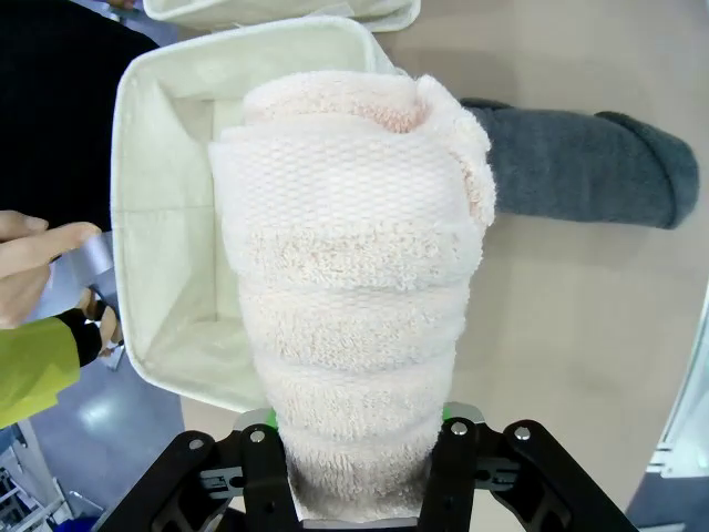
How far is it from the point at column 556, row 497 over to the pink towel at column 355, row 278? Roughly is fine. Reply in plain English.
Straight line: 7 cm.
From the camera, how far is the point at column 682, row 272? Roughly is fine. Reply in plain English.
I'd say 29 cm.
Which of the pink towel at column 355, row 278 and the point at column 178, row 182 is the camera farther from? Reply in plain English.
The point at column 178, row 182 is further away.
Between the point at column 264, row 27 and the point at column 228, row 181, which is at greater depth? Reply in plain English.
Looks like the point at column 264, row 27.
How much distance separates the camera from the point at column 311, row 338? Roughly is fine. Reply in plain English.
I'd say 8 cm.
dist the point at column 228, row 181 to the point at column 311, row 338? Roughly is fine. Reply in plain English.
It's about 4 cm.
